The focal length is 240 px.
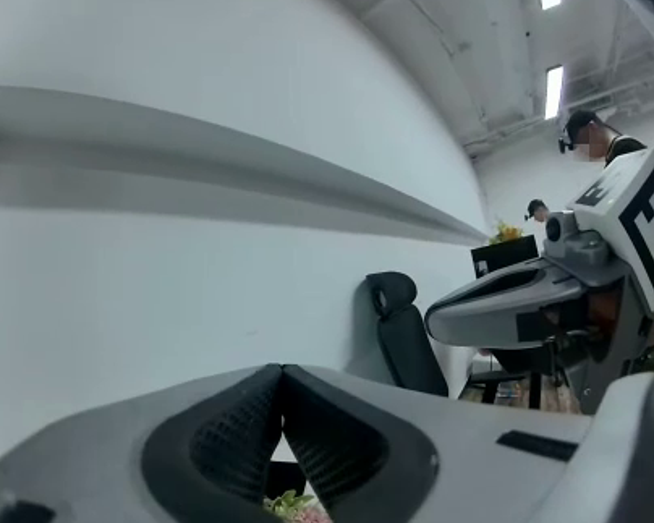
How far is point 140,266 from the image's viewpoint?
0.41 m

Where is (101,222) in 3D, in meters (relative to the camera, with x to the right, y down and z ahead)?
(-0.440, -0.072, 0.352)

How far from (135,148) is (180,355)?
474mm

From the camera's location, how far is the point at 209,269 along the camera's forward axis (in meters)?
0.53

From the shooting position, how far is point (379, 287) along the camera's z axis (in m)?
0.88

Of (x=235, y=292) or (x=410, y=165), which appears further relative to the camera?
(x=410, y=165)

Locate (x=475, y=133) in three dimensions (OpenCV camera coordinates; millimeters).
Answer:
(2541, -2052, 3600)

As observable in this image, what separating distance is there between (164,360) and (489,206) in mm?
5313

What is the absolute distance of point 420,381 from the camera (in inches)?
36.11

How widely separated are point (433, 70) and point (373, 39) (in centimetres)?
113.8

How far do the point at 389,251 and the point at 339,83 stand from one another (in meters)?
0.78

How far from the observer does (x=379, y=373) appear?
3.222 feet

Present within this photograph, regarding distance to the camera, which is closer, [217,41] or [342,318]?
[217,41]

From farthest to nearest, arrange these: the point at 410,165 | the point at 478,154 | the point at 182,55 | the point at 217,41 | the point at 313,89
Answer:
1. the point at 478,154
2. the point at 410,165
3. the point at 313,89
4. the point at 217,41
5. the point at 182,55

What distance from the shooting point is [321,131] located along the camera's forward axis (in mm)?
668

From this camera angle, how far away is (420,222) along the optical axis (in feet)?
5.33

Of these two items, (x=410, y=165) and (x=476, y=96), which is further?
(x=476, y=96)

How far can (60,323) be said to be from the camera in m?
0.28

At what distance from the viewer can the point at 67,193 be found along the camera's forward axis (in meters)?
0.30

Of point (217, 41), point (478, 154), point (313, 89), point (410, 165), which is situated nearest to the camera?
point (217, 41)

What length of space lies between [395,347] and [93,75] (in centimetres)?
104.7

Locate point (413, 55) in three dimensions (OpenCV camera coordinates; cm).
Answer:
(96.9, -203.7, 200.9)

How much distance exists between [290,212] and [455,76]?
9.934 ft
